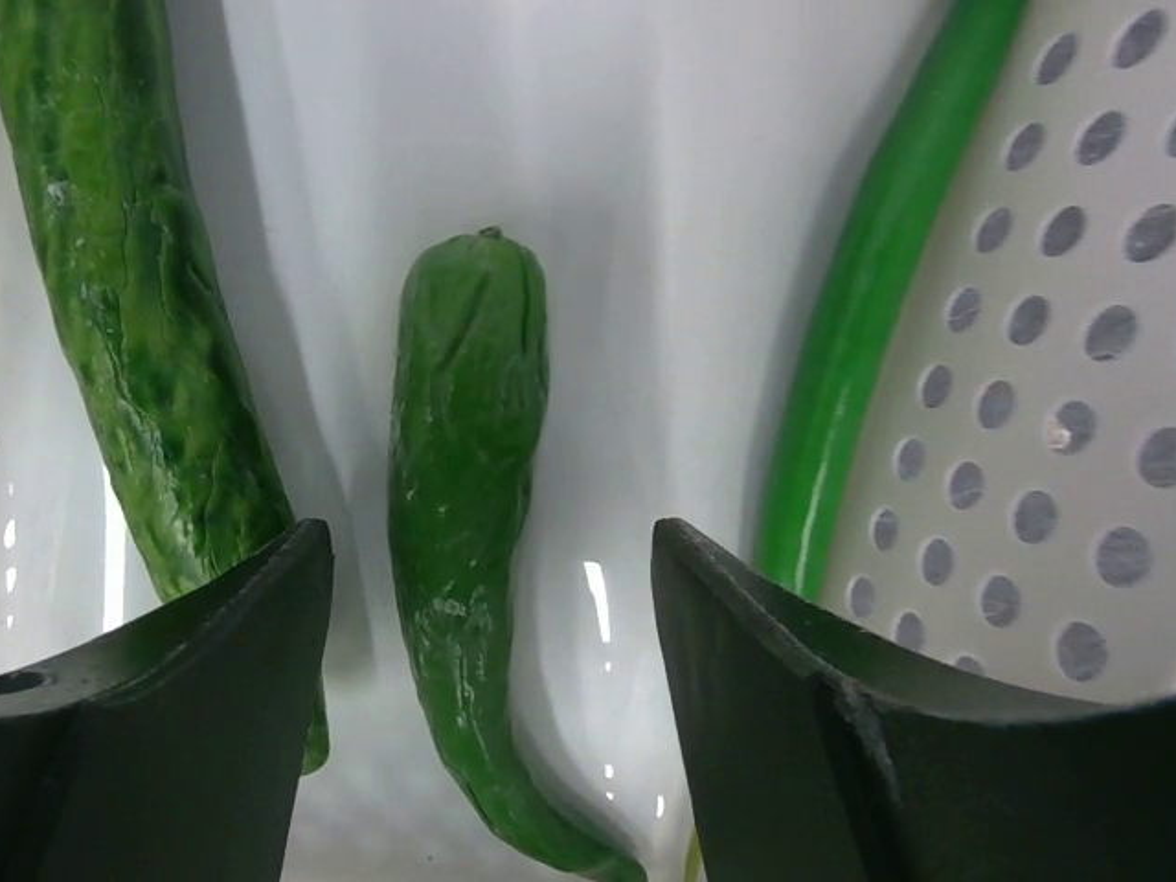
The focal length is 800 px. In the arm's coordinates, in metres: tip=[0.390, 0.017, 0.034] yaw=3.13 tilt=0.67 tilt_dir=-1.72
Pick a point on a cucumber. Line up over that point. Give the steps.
Cucumber: at (78, 54)
Where the gripper would land: (491, 532)
Gap right in the picture ≈ -0.063 m
Gap up in the picture ≈ 0.080 m
Picture right, in the arm's axes = (cos(yaw), sin(yaw)) = (cos(3.13), sin(3.13)) = (-1.000, 0.012)
Picture up, in the arm's axes = (-sin(yaw), cos(yaw)) = (-0.012, -1.000)
Move = gap right × picture right + gap up × picture up = -0.063 × (-1.000, 0.012) + 0.080 × (-0.012, -1.000) = (0.062, -0.081) m
Goal = tip + move = (0.390, 0.017) + (0.062, -0.081) = (0.452, -0.064) m
Length of the move = √(0.062² + (-0.081)²) = 0.102 m
Lined up to begin with (within 0.02 m)? 0.102 ≥ 0.02, so no
